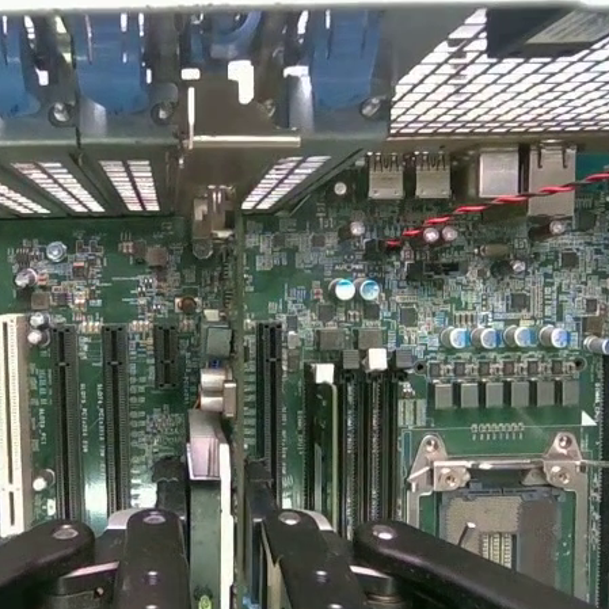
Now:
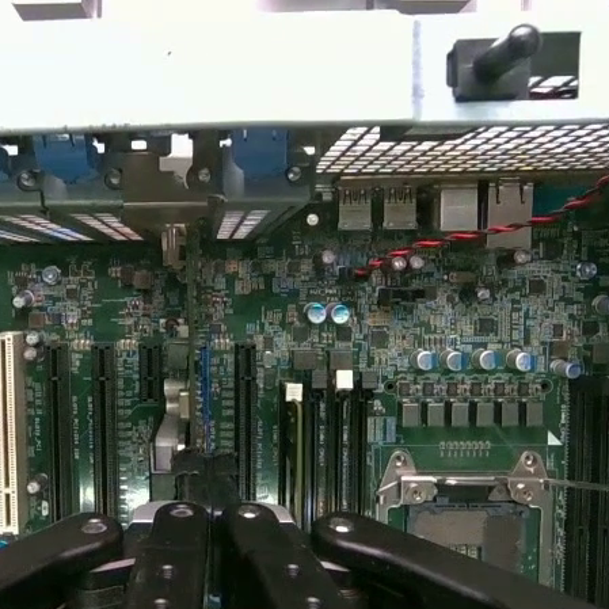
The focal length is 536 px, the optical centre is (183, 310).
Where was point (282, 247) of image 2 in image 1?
[306, 219]
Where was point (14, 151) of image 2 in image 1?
[44, 79]
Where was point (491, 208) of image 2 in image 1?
[533, 172]
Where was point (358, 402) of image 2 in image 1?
[390, 383]
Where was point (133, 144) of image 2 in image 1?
[184, 73]
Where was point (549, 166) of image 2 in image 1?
[598, 125]
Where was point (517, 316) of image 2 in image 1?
[550, 291]
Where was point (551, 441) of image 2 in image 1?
[585, 421]
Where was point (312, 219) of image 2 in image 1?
[340, 188]
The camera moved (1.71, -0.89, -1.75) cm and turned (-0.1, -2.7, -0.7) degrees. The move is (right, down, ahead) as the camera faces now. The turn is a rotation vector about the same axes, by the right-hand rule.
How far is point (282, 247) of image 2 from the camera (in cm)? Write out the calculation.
Match in image 1: (306, 219)
Lens distortion: small
Without the rotation = (306, 219) rotated by (0.1, 2.7, 0.7) degrees = (334, 219)
Parallax in x = 334 - 282 = 52 px
Pixels from centre = 334 - 183 = 151 px
Depth = (focal length × move right - pixels from centre × move ahead) / parallax = (536 × 1.71 - 151 × (-1.75)) / 52 = (916.56 - (-264.25)) / 52 = 1180.81 / 52 = 22.7 cm
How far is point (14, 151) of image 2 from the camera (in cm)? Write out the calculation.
Match in image 1: (44, 79)
Lens distortion: small
Without the rotation = (44, 79) rotated by (0.1, 2.7, 0.7) degrees = (73, 79)
Parallax in y = 79 - 151 = -72 px
Pixels from centre = 79 - 310 = -231 px
Depth = (focal length × move down - pixels from centre × move ahead) / parallax = (536 × (-0.89) - (-231) × (-1.75)) / (-72) = (-477.04 - 404.25) / (-72) = -881.29 / (-72) = 12.2 cm
